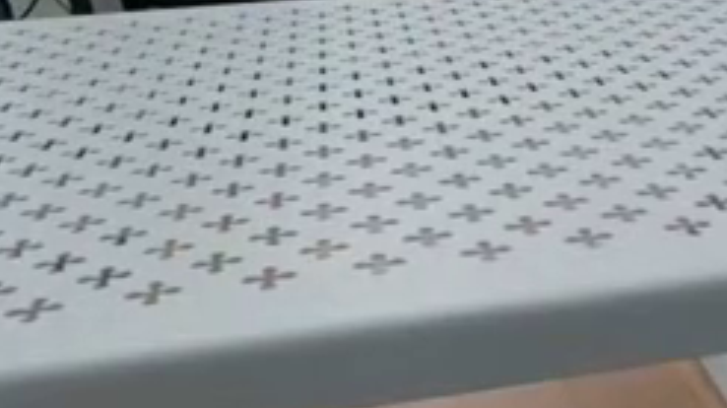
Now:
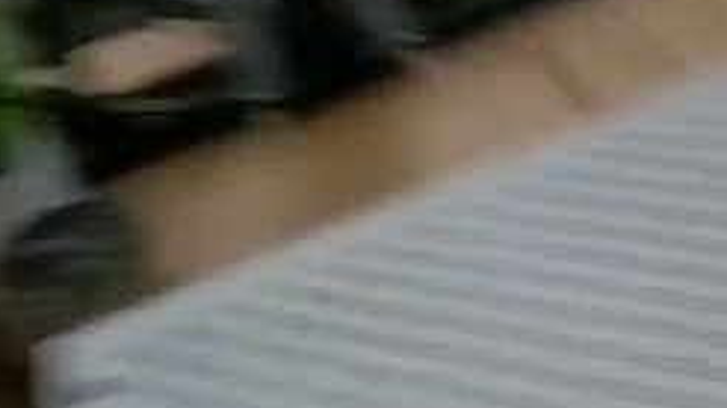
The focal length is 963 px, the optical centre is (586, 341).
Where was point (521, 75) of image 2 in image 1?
hidden
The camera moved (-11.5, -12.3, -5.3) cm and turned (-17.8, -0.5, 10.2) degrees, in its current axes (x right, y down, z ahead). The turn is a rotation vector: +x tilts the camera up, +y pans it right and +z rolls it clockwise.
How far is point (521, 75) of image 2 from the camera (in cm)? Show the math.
Match in image 1: hidden, so can't triangulate
Estimated depth ≈ 63.6 cm
